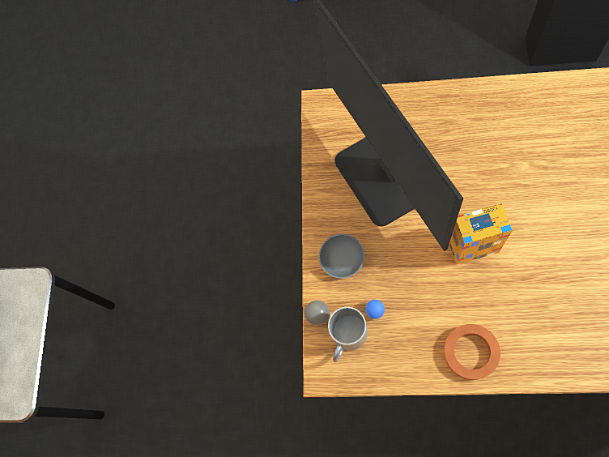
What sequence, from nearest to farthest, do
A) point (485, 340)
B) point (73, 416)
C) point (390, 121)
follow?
point (390, 121)
point (485, 340)
point (73, 416)

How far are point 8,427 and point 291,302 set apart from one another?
1.081m

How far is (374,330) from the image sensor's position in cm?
137.6

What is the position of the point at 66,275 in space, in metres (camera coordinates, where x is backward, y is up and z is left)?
(-2.308, -0.175, 0.891)

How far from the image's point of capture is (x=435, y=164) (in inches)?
41.27

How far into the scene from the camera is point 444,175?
1.040 meters

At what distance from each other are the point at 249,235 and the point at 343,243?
0.874 meters

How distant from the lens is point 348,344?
1.278 meters

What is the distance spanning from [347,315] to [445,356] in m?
0.231

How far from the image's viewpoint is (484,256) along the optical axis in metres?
1.392

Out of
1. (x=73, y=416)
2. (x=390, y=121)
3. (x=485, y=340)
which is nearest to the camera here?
(x=390, y=121)

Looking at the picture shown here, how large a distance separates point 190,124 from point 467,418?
1.486m

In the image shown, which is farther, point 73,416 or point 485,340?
point 73,416

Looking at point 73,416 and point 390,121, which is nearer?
point 390,121

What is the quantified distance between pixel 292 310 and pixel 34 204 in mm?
1122

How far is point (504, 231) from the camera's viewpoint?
4.065 ft

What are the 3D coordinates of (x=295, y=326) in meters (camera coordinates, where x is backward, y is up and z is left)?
(-2.134, -0.341, 0.029)

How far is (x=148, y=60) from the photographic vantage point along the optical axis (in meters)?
2.562

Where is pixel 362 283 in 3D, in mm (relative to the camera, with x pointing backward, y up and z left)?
(-1412, -125, -133)

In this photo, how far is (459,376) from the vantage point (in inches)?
51.84

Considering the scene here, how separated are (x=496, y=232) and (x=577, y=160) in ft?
1.177

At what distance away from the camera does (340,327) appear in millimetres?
1383
